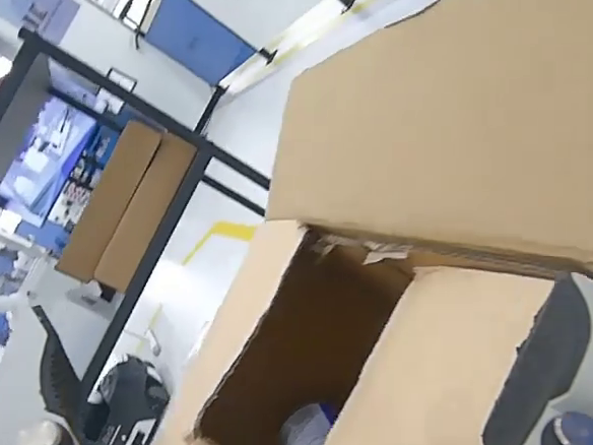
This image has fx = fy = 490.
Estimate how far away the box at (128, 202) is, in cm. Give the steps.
True span ≈ 28.3 cm
Edges: (89, 281), (163, 133)
Span in pixels = √((163 - 89)² + (281 - 133)²) = 165 px
Distance from the camera = focal length · true span / span in pixels = 490 · 28.3 / 165 = 84.0 cm
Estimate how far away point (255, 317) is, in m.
0.335
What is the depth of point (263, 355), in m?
0.418
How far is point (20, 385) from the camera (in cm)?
9.3
